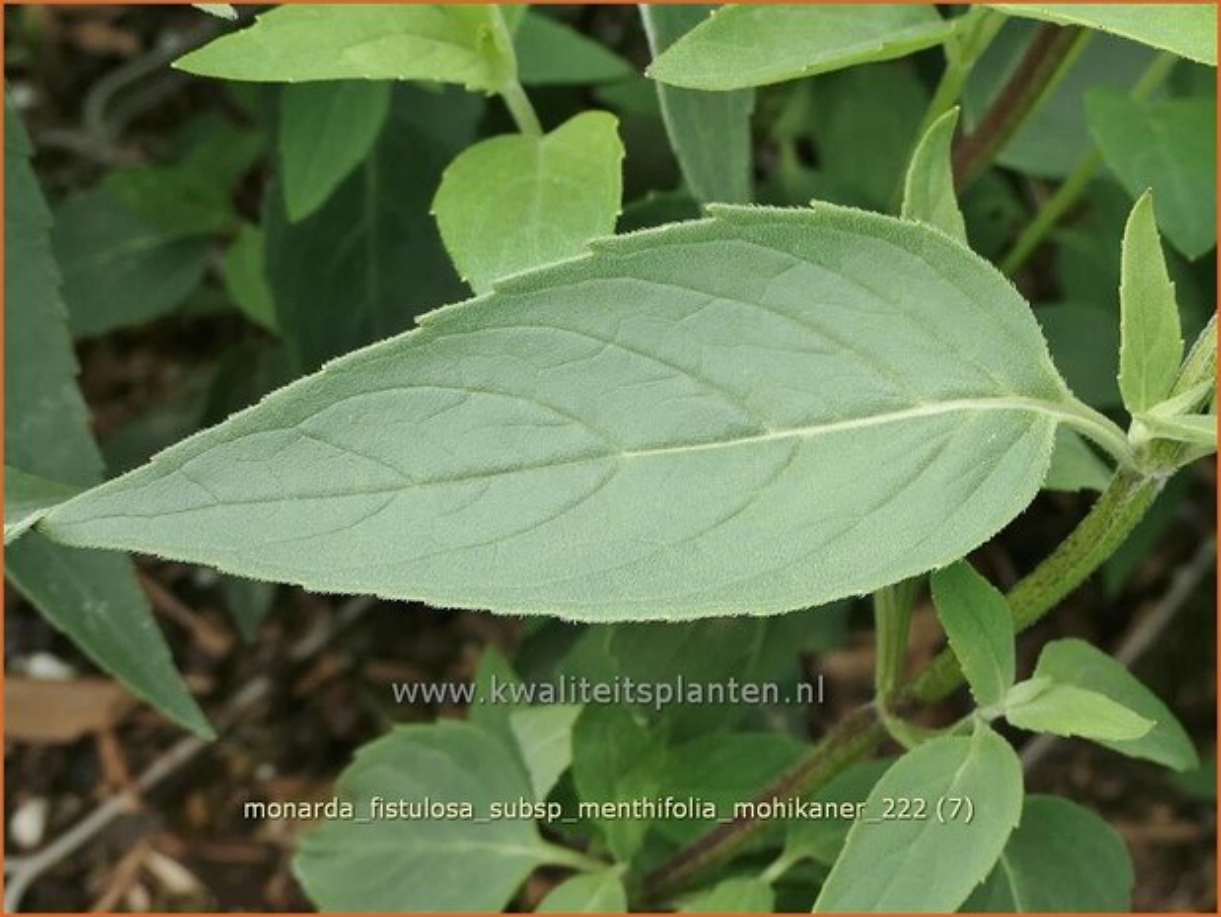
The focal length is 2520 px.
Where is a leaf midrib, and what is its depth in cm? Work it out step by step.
Position in the image: (630, 452)
Endpoints: (54, 515), (1072, 413)
Apparent size = √((1072 - 54)² + (515 - 413)²) = 1023 px
True size ≈ 7.5 cm
Distance from the camera = focal length · true size / apparent size = 2520 · 7.5 / 1023 = 18.5 cm
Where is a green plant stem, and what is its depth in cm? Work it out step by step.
Position in the image: (928, 681)
Endpoints: (647, 898), (1160, 484)
Apparent size = √((1160 - 647)² + (898 - 484)²) = 659 px
True size ≈ 5.6 cm
Distance from the camera = focal length · true size / apparent size = 2520 · 5.6 / 659 = 21.4 cm
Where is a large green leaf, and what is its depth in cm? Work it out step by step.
Position in the image: (640, 434)
Endpoints: (48, 521), (1050, 371)
Apparent size = √((1050 - 48)² + (521 - 371)²) = 1013 px
True size ≈ 7.3 cm
Distance from the camera = focal length · true size / apparent size = 2520 · 7.3 / 1013 = 18.2 cm
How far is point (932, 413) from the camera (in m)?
0.184
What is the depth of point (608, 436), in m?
0.182
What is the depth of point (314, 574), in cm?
17.6
